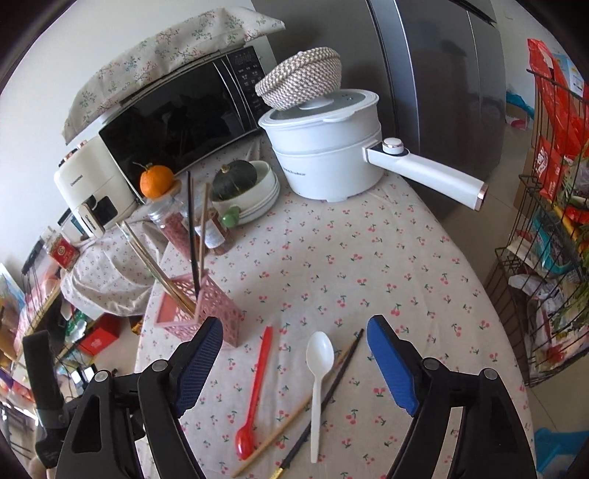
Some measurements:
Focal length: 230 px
Estimate the real-world distance between the surface at x=335, y=343 and the surface at x=146, y=202. I need it in cm. A rough figure will do. Leave out the unit. 63
What's the depth of the surface at x=261, y=437 in this frame? I need it in cm. A rough figure will do. Leave out the unit. 21
Along the viewing direction, how far away is the surface at x=335, y=343? I need it in cm. A rough figure will do. Leave out the unit. 27
